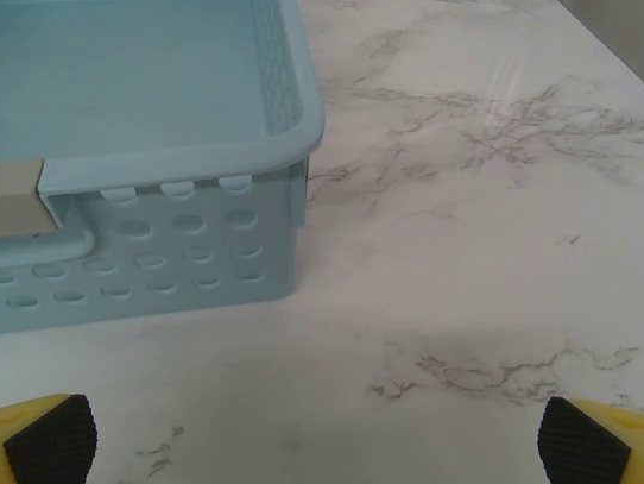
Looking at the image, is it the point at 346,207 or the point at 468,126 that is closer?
the point at 346,207

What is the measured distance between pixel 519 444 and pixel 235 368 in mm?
95

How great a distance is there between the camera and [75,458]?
0.09m

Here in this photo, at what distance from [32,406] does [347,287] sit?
11.8 centimetres

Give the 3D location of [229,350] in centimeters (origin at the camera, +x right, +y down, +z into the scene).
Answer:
(-3.3, 3.8, 16.6)

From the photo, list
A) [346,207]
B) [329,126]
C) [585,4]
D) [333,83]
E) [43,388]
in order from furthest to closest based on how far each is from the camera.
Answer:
1. [585,4]
2. [333,83]
3. [329,126]
4. [346,207]
5. [43,388]

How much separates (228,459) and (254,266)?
0.06 metres

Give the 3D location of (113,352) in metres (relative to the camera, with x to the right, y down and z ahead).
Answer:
(-0.074, 0.039, 0.164)

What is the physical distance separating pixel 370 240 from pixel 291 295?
0.137 feet

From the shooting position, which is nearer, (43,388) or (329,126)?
(43,388)

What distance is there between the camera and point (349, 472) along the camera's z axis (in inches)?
5.58

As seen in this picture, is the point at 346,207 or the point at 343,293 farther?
the point at 346,207

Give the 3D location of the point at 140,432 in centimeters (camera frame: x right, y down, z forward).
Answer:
(-5.8, 6.1, 14.8)

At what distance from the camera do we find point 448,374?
16.2 centimetres

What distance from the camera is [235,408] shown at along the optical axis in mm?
153

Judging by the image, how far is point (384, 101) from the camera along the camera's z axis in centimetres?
25.9

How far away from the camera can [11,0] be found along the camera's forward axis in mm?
315

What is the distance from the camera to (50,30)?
0.963ft

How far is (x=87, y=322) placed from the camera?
0.17m

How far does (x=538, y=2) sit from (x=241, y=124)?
0.25 metres

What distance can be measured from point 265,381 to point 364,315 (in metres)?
0.04

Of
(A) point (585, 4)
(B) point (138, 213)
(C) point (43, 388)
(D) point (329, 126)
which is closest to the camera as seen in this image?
(B) point (138, 213)

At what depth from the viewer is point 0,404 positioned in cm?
15.2
